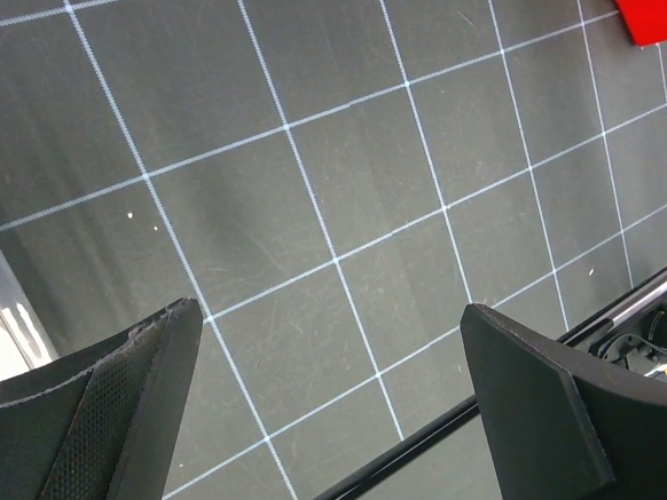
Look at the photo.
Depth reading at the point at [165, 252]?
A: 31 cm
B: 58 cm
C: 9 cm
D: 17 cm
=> A
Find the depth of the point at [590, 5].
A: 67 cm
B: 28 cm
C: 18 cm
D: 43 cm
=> D
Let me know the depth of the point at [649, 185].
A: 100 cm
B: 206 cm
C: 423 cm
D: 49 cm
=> D
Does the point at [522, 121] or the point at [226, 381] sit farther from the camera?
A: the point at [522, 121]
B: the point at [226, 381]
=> A
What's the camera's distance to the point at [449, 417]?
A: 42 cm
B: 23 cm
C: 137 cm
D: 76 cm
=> A
